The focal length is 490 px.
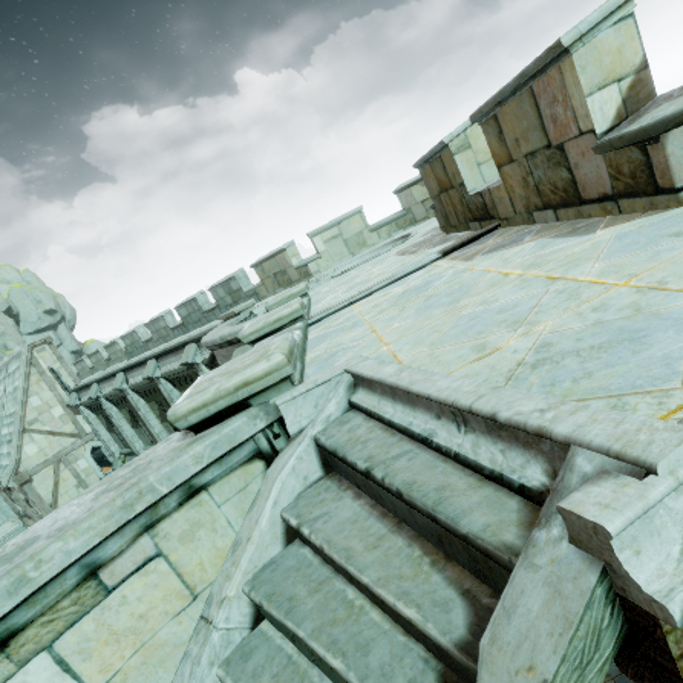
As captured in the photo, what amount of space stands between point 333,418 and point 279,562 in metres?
0.97

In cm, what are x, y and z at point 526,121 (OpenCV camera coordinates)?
(188, -220, 494)

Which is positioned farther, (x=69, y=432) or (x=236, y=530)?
(x=69, y=432)

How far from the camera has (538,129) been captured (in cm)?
478

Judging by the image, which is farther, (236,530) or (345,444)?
(236,530)

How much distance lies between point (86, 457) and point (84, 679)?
30.3 m

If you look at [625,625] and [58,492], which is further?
[58,492]

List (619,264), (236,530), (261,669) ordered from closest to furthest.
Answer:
(261,669) → (619,264) → (236,530)

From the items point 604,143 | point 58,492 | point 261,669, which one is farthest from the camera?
point 58,492

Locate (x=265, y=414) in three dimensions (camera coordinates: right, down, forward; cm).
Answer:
(-52, 52, 350)

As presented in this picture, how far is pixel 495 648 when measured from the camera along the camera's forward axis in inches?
51.9

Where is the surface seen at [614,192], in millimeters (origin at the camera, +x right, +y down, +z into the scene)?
(2319, -1254, 4031)

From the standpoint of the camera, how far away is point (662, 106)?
136 inches

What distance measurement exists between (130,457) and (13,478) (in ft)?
18.3

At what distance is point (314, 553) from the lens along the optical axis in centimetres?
297

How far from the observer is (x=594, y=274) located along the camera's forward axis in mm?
2949

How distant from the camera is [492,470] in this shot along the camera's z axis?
5.70ft

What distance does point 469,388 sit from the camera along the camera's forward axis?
6.70ft

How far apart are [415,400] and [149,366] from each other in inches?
815

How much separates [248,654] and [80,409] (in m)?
30.4

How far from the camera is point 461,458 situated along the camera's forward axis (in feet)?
6.37

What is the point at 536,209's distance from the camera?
556cm

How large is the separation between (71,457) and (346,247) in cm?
2137
